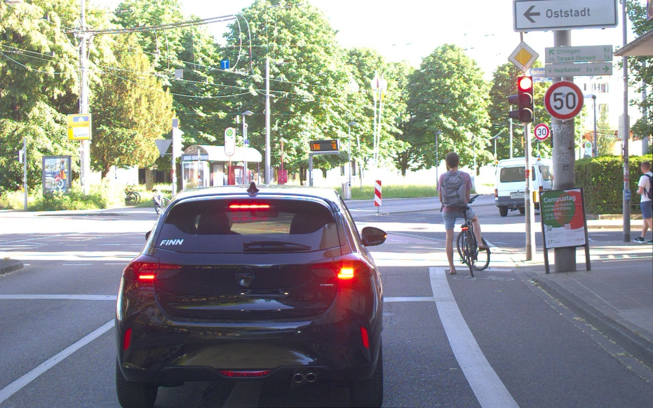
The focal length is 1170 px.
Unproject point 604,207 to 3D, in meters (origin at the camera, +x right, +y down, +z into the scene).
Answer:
(8.85, 0.23, 36.78)

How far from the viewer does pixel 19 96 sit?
60115mm

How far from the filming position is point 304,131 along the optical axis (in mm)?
76822

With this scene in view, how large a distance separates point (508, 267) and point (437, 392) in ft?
38.6

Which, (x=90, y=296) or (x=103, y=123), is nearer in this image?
(x=90, y=296)

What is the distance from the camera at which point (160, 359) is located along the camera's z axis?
6985 mm

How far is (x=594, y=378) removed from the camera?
29.0ft

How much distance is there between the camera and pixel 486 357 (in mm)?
9893

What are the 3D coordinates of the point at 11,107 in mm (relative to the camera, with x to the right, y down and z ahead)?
(-16280, -4762, 60589)

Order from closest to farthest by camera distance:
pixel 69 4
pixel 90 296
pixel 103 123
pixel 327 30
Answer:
1. pixel 90 296
2. pixel 103 123
3. pixel 69 4
4. pixel 327 30

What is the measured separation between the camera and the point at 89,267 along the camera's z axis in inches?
755

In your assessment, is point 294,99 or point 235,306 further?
point 294,99

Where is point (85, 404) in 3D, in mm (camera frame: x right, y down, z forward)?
(-1589, 1353, 7759)

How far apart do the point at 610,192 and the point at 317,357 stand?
31.2m

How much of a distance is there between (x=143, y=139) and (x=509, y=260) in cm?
4433

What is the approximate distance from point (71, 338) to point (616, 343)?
199 inches

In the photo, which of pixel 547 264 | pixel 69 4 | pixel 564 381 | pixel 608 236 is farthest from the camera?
pixel 69 4

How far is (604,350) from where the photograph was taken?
10.3m

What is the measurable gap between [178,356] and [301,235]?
1.05 meters

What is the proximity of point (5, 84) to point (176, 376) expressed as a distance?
57633mm

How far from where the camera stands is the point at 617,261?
19866 millimetres

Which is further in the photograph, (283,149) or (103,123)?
(283,149)

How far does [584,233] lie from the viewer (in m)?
30.0
